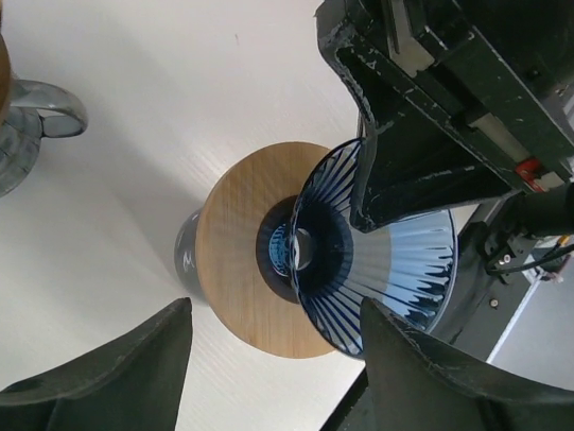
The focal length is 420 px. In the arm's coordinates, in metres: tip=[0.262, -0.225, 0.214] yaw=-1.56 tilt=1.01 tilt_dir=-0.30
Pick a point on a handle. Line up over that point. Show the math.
Handle: at (30, 95)
Where the gripper would land: (219, 300)
Offset right in the image ≈ -0.091 m
Offset up in the image ≈ 0.111 m
Image right, in the arm's axes = (cos(yaw), sin(yaw)) = (cos(-1.56), sin(-1.56)) = (0.011, -1.000)
Image up, in the arm's axes = (-sin(yaw), cos(yaw)) = (1.000, 0.011)
Move = offset right × image right + offset up × image up = -0.091 × (0.011, -1.000) + 0.111 × (1.000, 0.011) = (0.110, 0.092) m
Target = tip + move = (0.262, -0.225) + (0.110, 0.092) = (0.372, -0.133) m
Length of the move = √(0.110² + 0.092²) = 0.143 m
Lined up before moving (within 0.02 m)? 0.143 ≥ 0.02, so no
